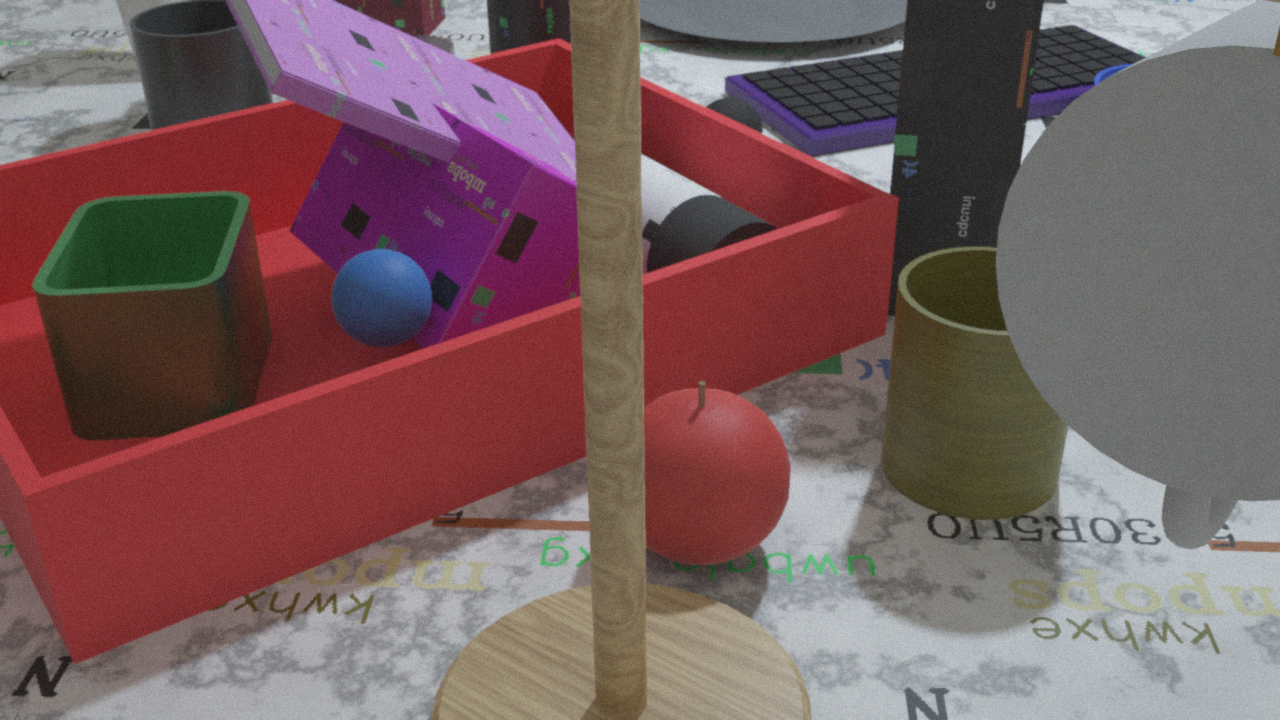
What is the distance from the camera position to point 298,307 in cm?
71.5

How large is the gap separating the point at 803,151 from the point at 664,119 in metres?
0.145

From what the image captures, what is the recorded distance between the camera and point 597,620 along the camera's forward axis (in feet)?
1.415

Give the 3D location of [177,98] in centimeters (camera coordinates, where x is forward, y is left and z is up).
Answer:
(87.4, 29.4, 16.6)

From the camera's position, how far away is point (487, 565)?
53.9 cm

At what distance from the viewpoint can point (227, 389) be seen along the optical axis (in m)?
0.608

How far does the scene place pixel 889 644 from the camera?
498mm

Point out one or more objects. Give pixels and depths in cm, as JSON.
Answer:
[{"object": "mug", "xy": [194, 63], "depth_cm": 86.2}, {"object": "bin", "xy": [155, 331], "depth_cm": 58.6}]

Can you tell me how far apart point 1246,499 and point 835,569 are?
26.8 centimetres

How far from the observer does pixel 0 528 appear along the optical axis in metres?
0.562

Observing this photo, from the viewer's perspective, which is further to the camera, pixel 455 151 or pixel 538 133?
pixel 538 133

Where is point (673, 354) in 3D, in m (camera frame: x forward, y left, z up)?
(0.607, -0.015, 0.002)

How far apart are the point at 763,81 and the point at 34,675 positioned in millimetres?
638

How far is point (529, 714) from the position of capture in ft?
1.481

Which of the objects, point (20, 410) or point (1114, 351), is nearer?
point (1114, 351)

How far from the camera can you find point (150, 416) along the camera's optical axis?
23.91 inches

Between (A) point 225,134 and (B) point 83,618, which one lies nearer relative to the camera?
(B) point 83,618

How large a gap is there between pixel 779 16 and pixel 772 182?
0.460m
